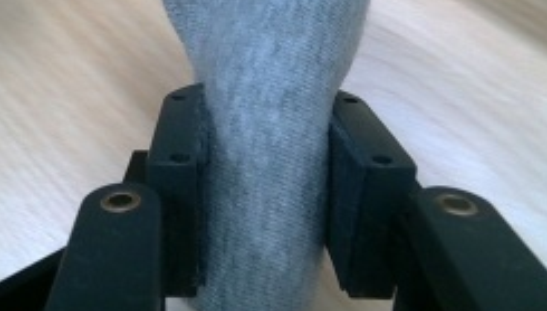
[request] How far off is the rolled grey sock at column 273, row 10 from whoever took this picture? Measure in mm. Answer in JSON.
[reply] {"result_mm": 79}
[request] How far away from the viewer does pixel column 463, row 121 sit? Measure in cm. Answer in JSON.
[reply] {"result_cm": 13.4}
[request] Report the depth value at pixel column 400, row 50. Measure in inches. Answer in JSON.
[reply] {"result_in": 5.6}
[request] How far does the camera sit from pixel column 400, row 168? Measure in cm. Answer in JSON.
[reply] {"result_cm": 7.4}
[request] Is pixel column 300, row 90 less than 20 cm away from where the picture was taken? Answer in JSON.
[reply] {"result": true}
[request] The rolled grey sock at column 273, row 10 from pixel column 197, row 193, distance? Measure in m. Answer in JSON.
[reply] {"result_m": 0.032}
